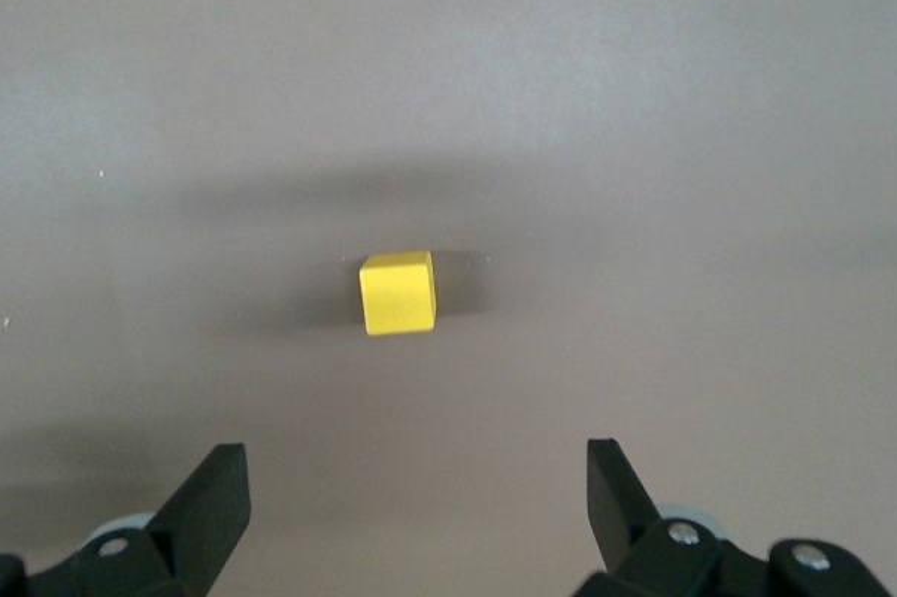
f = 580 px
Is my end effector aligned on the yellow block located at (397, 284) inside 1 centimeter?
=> Nope.
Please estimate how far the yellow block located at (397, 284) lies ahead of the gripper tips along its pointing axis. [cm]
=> 26.1
